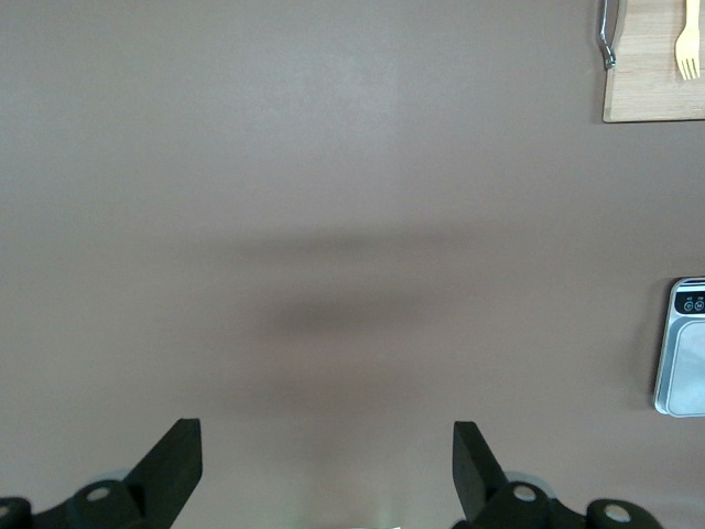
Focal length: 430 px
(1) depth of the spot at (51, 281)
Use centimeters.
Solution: about 54.6 cm
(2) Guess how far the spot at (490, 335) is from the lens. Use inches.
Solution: about 23.0 in
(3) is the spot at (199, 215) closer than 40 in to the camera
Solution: yes
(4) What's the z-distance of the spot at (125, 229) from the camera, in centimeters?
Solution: about 53.1 cm
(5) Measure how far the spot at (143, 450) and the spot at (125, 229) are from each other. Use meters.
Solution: about 0.325 m
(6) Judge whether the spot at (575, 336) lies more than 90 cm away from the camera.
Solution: no
